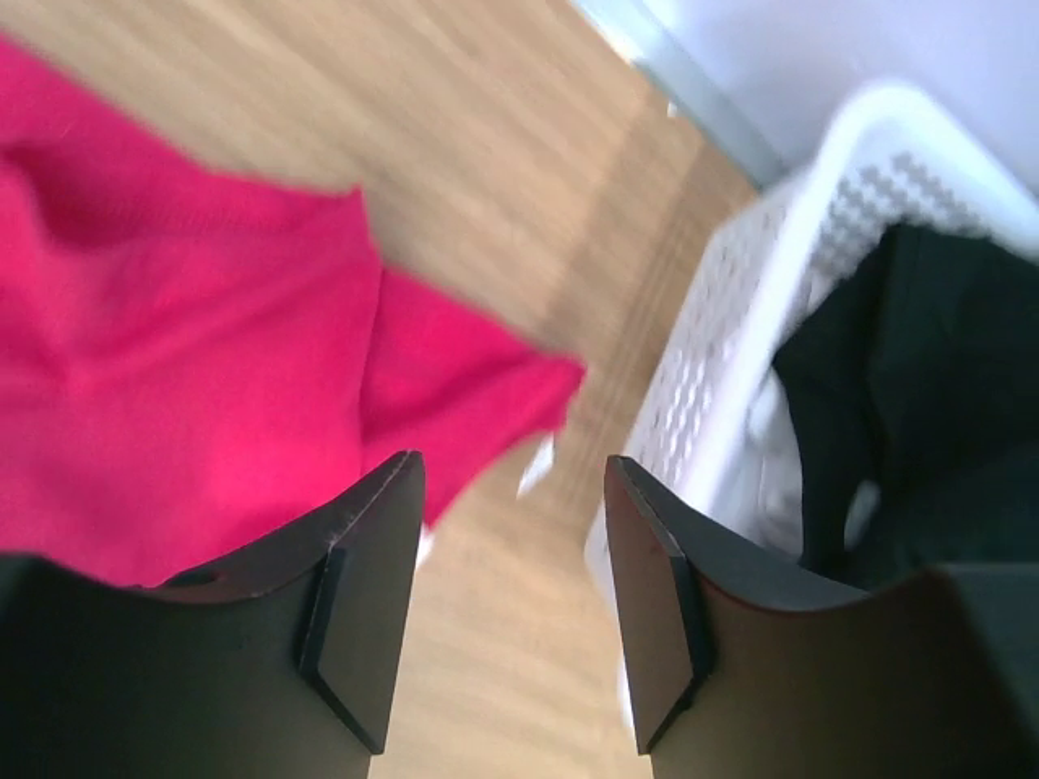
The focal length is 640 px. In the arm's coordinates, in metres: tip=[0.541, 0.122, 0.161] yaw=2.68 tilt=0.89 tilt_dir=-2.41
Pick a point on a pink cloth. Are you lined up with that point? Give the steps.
Pink cloth: pixel (218, 356)
Where the gripper would land if it went straight down: (390, 414)
Gap right in the picture ~ -0.063 m
Gap up in the picture ~ 0.024 m
Picture right, in the arm's axes = (cos(yaw), sin(yaw)) = (cos(2.68), sin(2.68)) = (-0.895, 0.445)
Picture up, in the arm's axes = (-sin(yaw), cos(yaw)) = (-0.445, -0.895)
Move = gap right * picture right + gap up * picture up = -0.063 * (-0.895, 0.445) + 0.024 * (-0.445, -0.895) = (0.046, -0.050) m
Goal = tip + move = (0.541, 0.122) + (0.046, -0.050) = (0.587, 0.072) m
Distance to move = sqrt(0.046**2 + (-0.050)**2) = 0.068 m
Lined up (within 0.02 m)? 0.068 >= 0.02, so no
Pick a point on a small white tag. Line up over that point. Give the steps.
Small white tag: pixel (543, 461)
Where the gripper would land if it went straight down: (390, 414)
Gap right in the picture ~ 0.077 m
Gap up in the picture ~ -0.027 m
Picture right, in the arm's axes = (cos(yaw), sin(yaw)) = (cos(2.68), sin(2.68)) = (-0.895, 0.445)
Picture up, in the arm's axes = (-sin(yaw), cos(yaw)) = (-0.445, -0.895)
Move = gap right * picture right + gap up * picture up = 0.077 * (-0.895, 0.445) + (-0.027) * (-0.445, -0.895) = (-0.057, 0.058) m
Goal = tip + move = (0.541, 0.122) + (-0.057, 0.058) = (0.484, 0.180) m
Distance to move = sqrt((-0.057)**2 + 0.058**2) = 0.081 m
Lined up before moving (within 0.02 m)? 0.081 >= 0.02, so no
